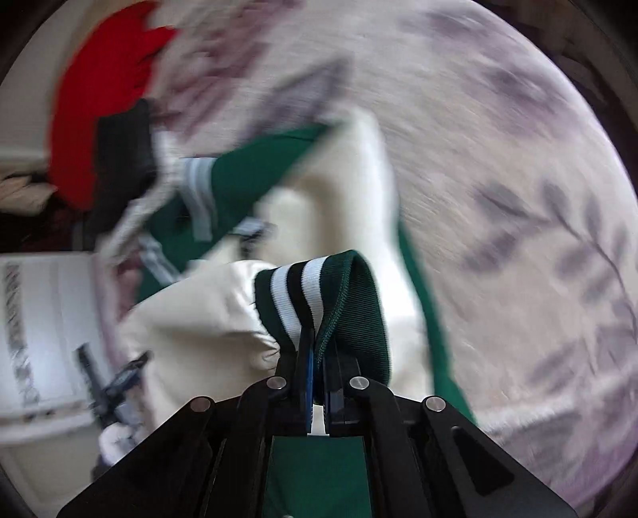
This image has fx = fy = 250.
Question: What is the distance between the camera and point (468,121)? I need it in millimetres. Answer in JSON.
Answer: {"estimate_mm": 170}

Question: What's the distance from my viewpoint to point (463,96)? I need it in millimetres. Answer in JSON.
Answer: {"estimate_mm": 169}

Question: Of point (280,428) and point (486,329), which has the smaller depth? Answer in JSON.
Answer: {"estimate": "point (280,428)"}

